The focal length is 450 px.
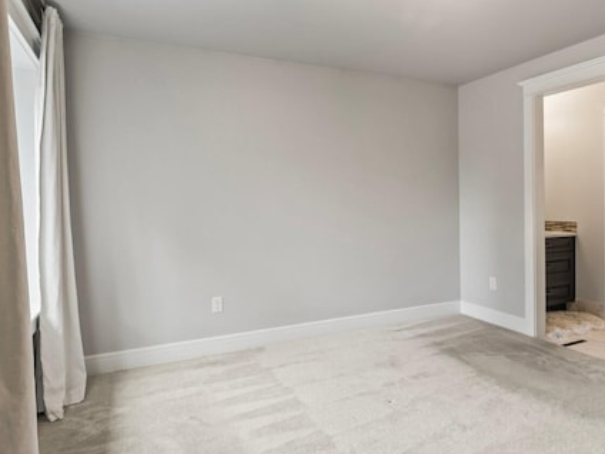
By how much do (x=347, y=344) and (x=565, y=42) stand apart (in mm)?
2793

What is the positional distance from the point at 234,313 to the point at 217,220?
2.40 feet

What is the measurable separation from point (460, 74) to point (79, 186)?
3.26 meters

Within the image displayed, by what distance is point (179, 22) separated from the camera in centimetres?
283

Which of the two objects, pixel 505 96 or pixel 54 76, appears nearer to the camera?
pixel 54 76

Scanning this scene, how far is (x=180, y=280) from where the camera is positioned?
11.1ft

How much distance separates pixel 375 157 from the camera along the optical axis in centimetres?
403

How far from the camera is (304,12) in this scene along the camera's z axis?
105 inches

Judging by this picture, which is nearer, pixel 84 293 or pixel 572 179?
pixel 84 293

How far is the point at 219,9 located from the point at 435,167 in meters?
2.56

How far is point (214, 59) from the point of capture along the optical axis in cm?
338

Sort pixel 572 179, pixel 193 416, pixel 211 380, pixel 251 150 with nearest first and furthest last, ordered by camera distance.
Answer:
1. pixel 193 416
2. pixel 211 380
3. pixel 251 150
4. pixel 572 179

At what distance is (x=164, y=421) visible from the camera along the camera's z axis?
98.2 inches

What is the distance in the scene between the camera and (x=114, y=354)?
324 cm

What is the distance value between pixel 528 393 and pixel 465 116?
8.72 ft

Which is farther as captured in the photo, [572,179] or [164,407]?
[572,179]

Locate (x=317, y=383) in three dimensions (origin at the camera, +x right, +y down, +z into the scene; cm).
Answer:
(10, 98, 290)

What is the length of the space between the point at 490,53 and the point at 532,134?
0.76m

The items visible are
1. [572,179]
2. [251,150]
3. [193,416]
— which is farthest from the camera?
[572,179]

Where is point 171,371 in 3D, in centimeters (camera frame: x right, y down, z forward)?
(-87, 97, 317)

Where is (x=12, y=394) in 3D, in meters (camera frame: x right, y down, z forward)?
(-0.54, 0.31, 0.89)

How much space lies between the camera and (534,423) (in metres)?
2.30

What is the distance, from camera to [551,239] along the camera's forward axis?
15.0 feet
